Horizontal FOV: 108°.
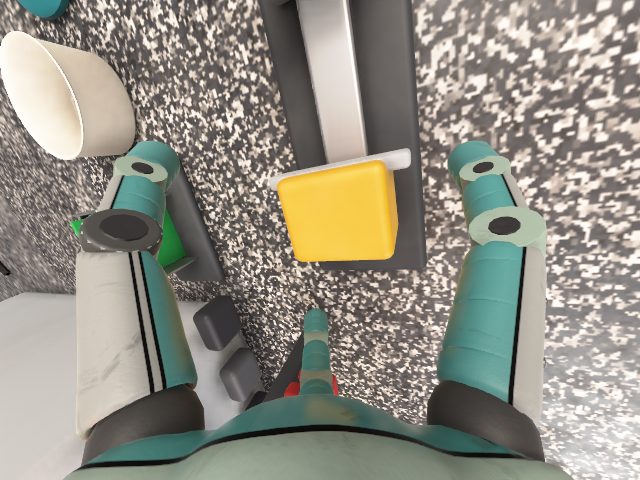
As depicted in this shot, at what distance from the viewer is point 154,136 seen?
28.1cm

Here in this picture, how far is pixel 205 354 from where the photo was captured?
29.6cm

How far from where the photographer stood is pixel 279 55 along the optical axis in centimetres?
18.8

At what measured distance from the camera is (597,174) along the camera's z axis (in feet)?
0.53

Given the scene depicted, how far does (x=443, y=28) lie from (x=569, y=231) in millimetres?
176

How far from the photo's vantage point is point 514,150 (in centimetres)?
17.1

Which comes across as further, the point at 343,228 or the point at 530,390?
the point at 343,228

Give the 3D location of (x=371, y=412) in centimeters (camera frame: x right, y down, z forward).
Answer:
(0.7, 2.3, 3.1)

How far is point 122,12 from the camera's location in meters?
0.23

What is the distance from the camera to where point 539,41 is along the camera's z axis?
0.482 feet

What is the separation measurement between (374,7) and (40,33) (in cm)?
40.5

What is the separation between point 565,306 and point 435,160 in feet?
0.55

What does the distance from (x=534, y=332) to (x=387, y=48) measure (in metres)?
0.19

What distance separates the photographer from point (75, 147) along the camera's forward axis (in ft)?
0.95

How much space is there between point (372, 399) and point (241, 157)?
1.185 feet

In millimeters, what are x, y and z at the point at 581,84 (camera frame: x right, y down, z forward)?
(166, -99, 148)

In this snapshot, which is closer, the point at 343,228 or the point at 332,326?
the point at 343,228

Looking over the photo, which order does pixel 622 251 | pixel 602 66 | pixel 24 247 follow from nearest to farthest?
pixel 602 66, pixel 622 251, pixel 24 247

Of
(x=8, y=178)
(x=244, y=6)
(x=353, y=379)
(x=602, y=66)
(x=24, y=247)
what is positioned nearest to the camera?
(x=602, y=66)

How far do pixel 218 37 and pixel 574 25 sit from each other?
0.860 ft

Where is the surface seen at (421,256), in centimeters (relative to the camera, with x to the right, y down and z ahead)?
(9.3, 1.5, 21.2)

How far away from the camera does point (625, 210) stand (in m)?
0.16

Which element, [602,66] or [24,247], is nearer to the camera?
[602,66]
